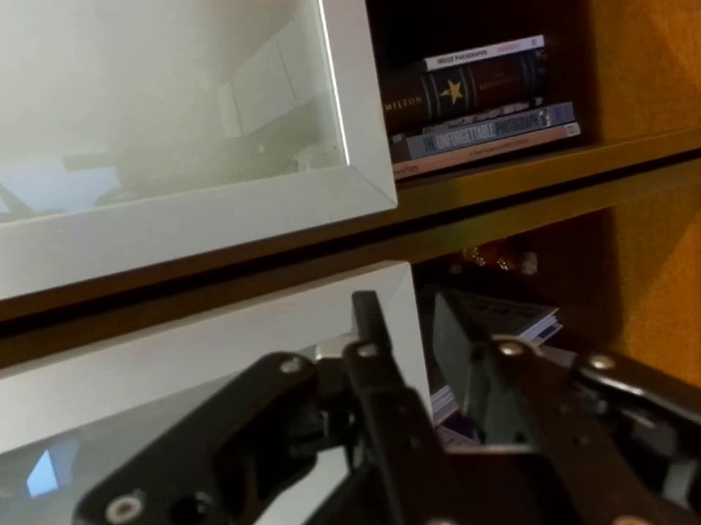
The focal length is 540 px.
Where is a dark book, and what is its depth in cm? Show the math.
Location: (429, 97)
Endpoints: (458, 65), (471, 113)
Size in pixels = √((471 - 458)² + (113 - 65)²) = 50 px
Real size ≈ 4.3 cm
Distance from the camera = focal length × real size / size in pixels = 540 × 4.3 / 50 = 46.4 cm
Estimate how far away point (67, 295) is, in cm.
18.8
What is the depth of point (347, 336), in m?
0.234
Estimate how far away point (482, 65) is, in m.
0.493
